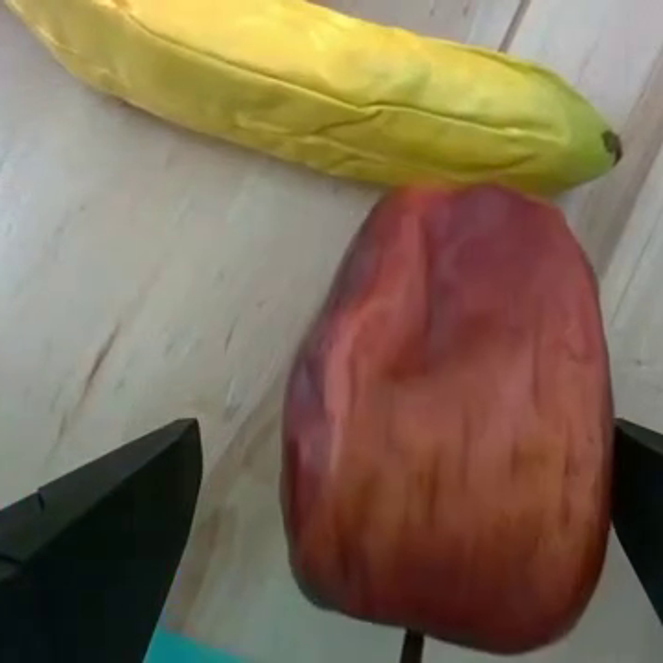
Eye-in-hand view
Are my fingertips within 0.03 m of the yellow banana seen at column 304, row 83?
no

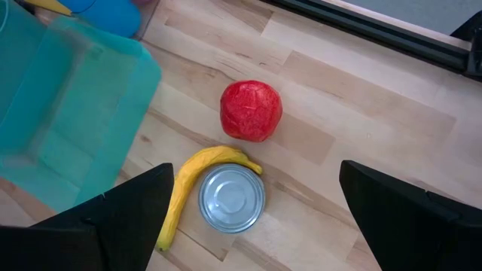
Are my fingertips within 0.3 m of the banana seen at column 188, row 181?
yes

